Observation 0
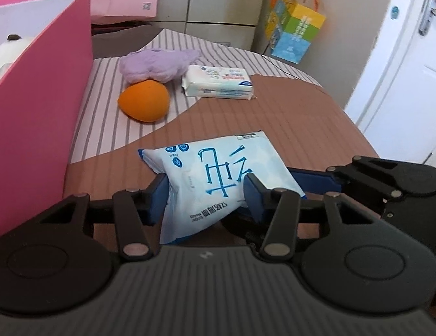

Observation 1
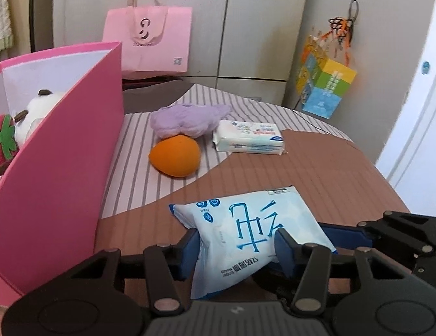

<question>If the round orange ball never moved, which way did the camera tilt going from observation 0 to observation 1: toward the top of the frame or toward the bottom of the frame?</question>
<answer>toward the top of the frame</answer>
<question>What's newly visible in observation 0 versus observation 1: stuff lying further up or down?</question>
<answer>down</answer>
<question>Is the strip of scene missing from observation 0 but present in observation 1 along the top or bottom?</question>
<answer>top</answer>
